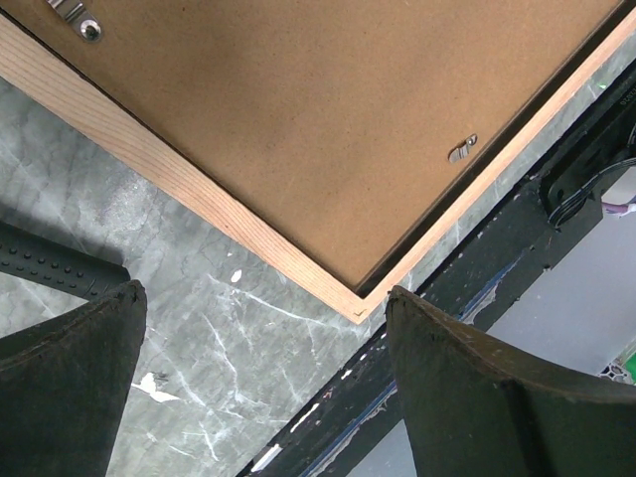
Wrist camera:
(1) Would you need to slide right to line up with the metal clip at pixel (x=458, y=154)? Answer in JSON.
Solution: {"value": true}
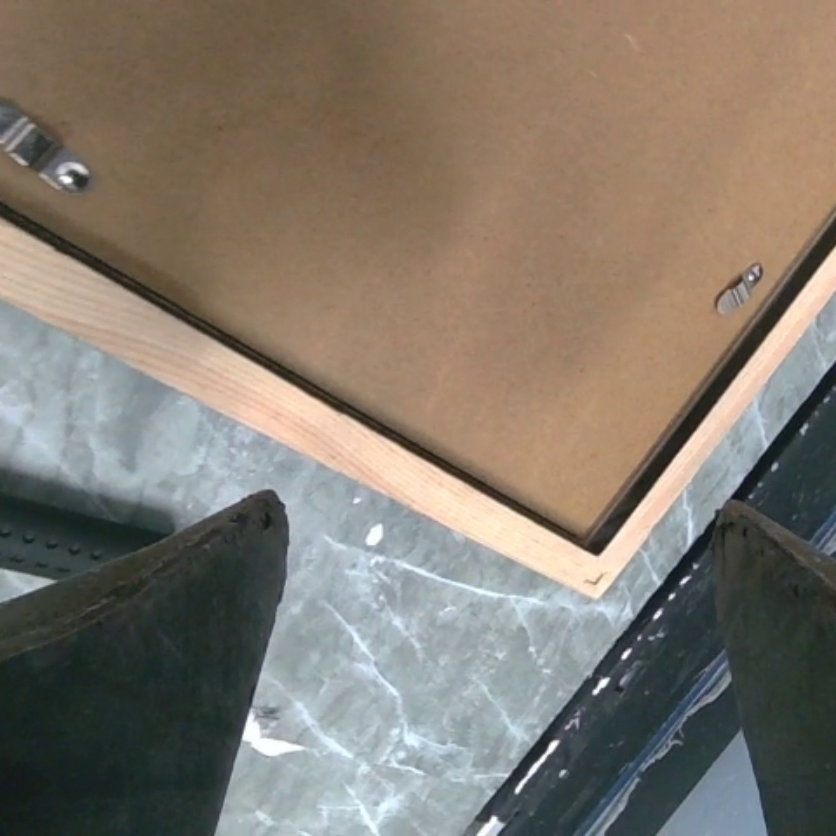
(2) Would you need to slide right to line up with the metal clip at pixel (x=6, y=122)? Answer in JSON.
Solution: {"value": false}
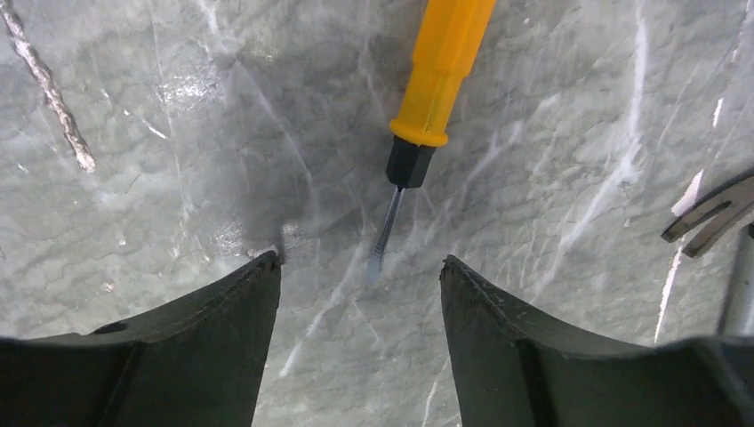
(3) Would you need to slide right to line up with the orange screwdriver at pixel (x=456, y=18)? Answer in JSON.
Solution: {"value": true}
